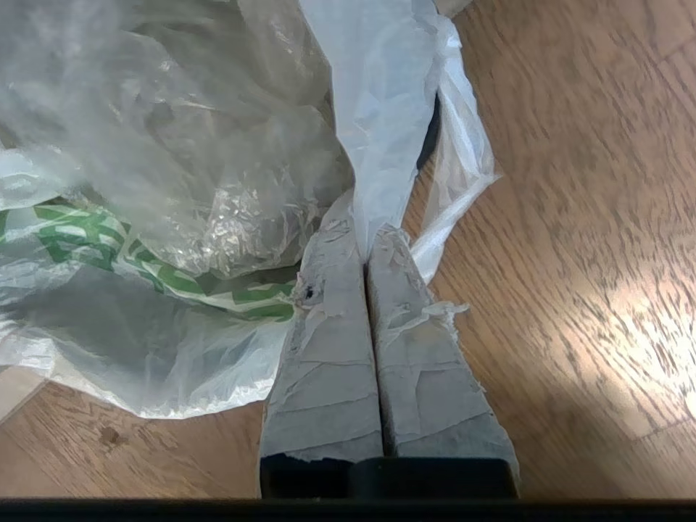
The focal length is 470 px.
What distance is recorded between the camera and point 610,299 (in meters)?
0.44

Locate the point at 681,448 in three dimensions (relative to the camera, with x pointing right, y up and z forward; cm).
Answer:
(33.0, -18.6, 48.0)

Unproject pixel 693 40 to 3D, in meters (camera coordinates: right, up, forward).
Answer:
(0.257, 0.164, 0.362)

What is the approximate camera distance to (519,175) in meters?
0.42

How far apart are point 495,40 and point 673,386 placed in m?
0.36

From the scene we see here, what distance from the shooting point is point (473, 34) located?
15.17 inches

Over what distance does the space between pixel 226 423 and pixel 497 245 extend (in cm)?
39.3

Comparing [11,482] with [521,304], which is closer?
[521,304]

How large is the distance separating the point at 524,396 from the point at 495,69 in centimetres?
31.7

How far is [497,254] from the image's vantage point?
1.455ft

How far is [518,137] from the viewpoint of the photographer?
40.8 cm

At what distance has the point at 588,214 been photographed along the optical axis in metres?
0.42

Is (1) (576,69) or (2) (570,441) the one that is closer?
(1) (576,69)

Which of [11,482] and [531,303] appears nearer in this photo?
[531,303]

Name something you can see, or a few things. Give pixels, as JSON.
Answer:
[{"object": "trash bag", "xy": [93, 218]}]

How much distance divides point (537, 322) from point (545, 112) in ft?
0.63

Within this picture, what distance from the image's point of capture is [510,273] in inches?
17.60

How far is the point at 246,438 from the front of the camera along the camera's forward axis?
58.8 cm
